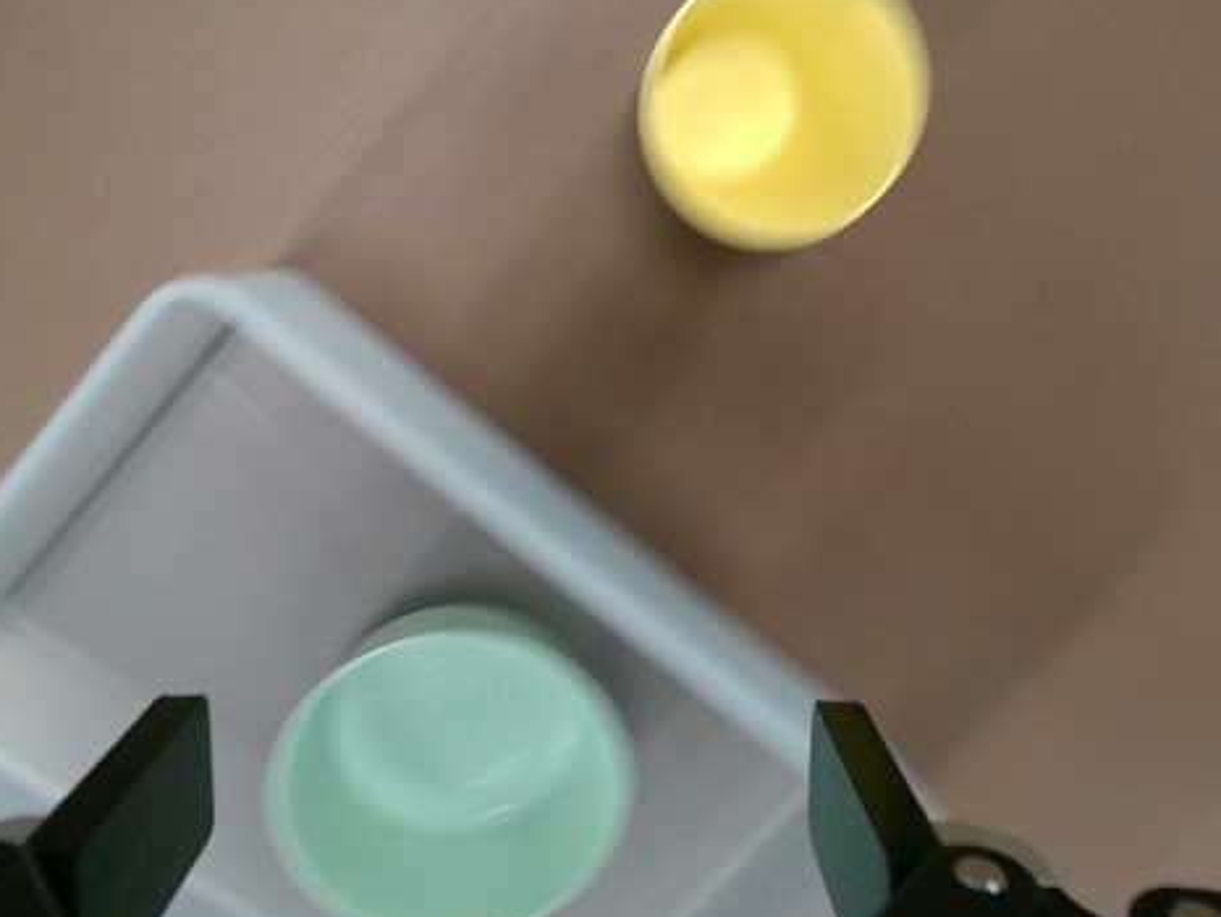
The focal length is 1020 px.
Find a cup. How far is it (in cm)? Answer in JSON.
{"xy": [451, 779], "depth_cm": 39.4}
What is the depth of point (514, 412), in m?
0.367
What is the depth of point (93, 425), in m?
0.282
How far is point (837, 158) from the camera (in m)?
0.323
